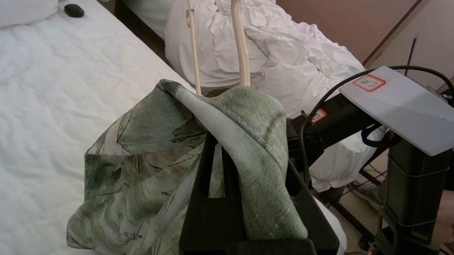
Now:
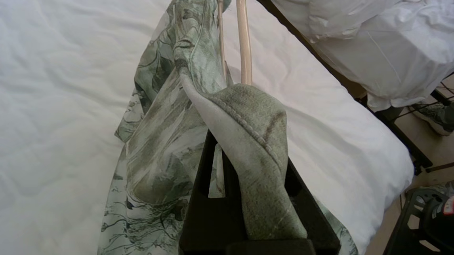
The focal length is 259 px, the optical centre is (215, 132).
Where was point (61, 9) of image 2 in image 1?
[67, 114]
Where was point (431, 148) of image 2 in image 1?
[375, 225]
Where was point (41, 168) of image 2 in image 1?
[42, 240]
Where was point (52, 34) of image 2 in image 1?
[58, 133]
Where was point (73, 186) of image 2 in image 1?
out of view
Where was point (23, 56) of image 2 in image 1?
[34, 150]
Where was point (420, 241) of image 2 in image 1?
out of view
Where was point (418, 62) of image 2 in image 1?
[341, 151]
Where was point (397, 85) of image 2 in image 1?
[331, 169]
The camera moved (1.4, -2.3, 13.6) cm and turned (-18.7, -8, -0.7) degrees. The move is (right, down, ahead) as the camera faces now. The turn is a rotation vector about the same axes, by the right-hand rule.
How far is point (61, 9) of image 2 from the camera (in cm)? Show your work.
Match in image 1: (67, 114)
Lens distortion: small
Without the rotation = (67, 114) rotated by (18.7, 8, 0.7) degrees = (103, 26)
Shift in x = 103 − 61 = 42 px
Pixels from centre = 103 − 215 = -112 px
Depth = (focal length × move right − pixels from centre × move ahead) ÷ shift = (259 × 1.4 − (-112) × 13.6) ÷ 42 = (362.6 − (-1523.2)) ÷ 42 = 1885.8 ÷ 42 = 44.9 cm
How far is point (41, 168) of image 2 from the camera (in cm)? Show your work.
Match in image 1: (42, 240)
Lens distortion: small
Without the rotation = (42, 240) rotated by (18.7, 8, 0.7) degrees = (99, 144)
Shift in x = 99 − 41 = 58 px
Pixels from centre = 99 − 215 = -116 px
Depth = (focal length × move right − pixels from centre × move ahead) ÷ shift = (259 × 1.4 − (-116) × 13.6) ÷ 58 = (362.6 − (-1577.6)) ÷ 58 = 1940.2 ÷ 58 = 33.5 cm
